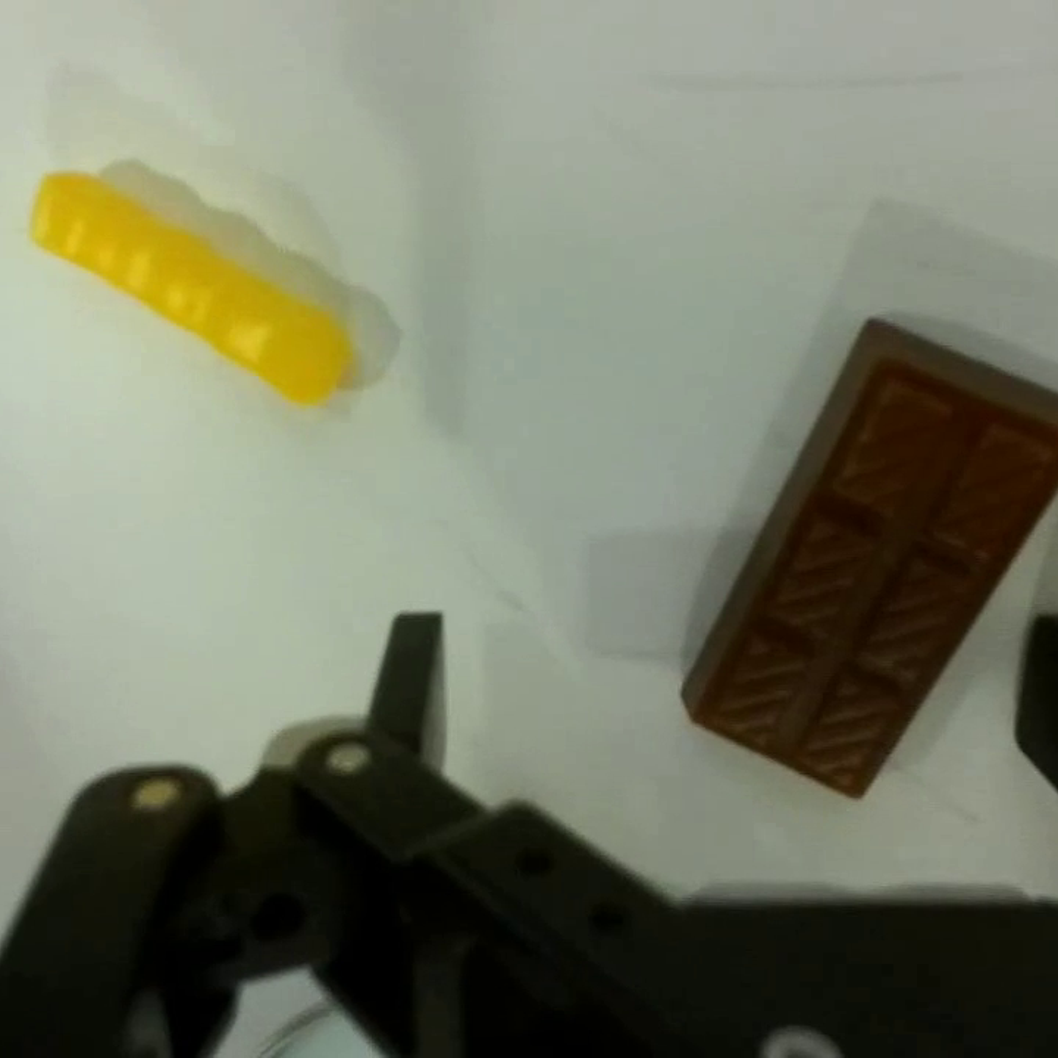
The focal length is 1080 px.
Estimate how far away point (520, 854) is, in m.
0.09
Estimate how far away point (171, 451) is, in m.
0.19
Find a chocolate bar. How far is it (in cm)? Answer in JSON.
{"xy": [945, 445], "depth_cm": 14.1}
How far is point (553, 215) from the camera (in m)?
0.16
